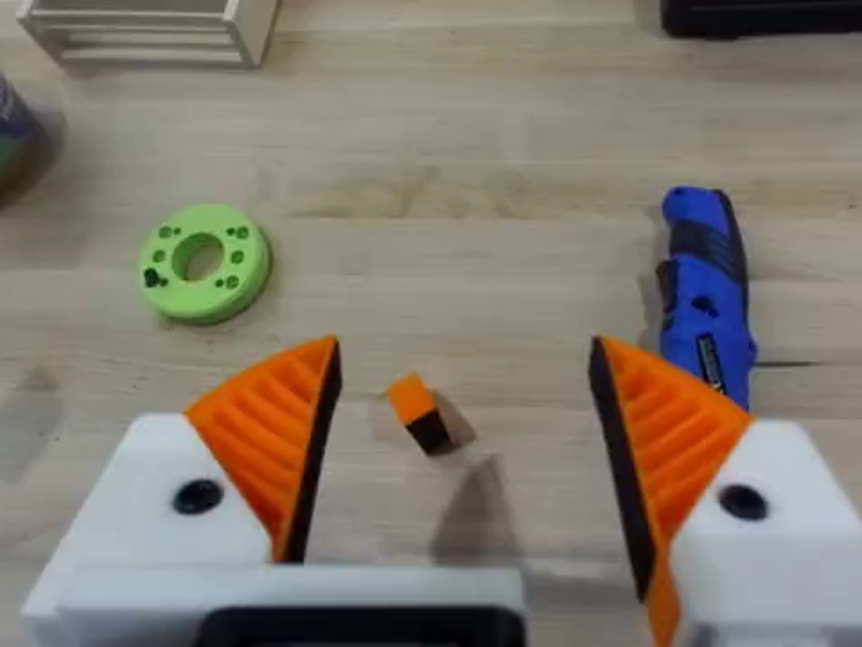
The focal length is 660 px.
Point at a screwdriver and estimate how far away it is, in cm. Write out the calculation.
Pixel: (708, 324)
Edge pixels: (661, 298), (747, 298)
Apparent size = 747 − 661 = 86 px
Real size ≈ 5.0 cm
Depth = focal length × real size ÷ apparent size = 660 × 5.0 ÷ 86 = 38.4 cm
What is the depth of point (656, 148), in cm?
48.0
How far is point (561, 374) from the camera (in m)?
0.423
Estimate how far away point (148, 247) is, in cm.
46.4
